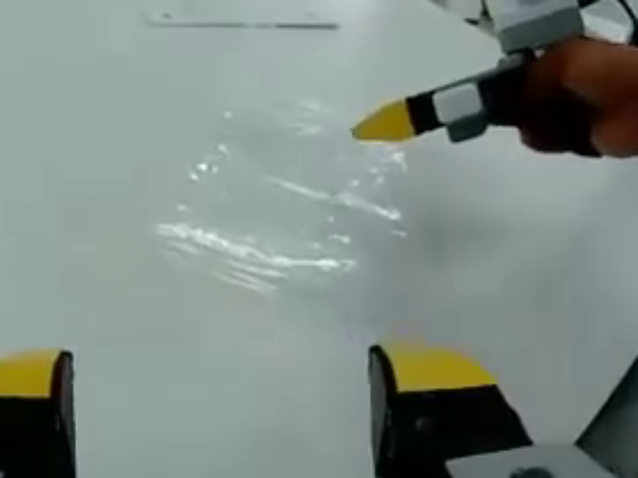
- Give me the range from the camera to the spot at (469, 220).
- 39.1cm
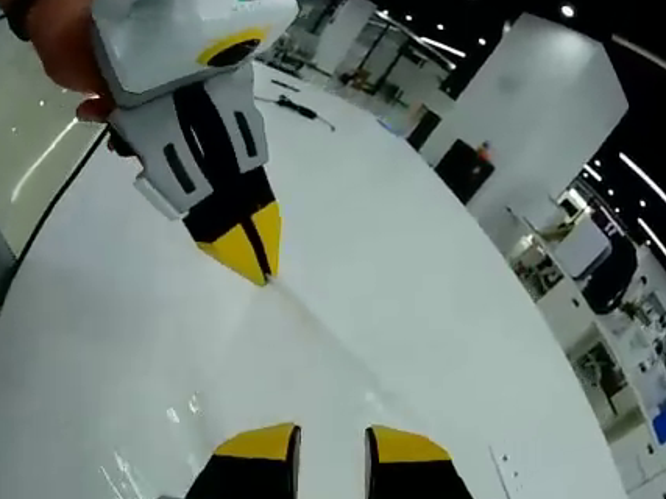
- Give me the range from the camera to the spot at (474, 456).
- 34.7cm
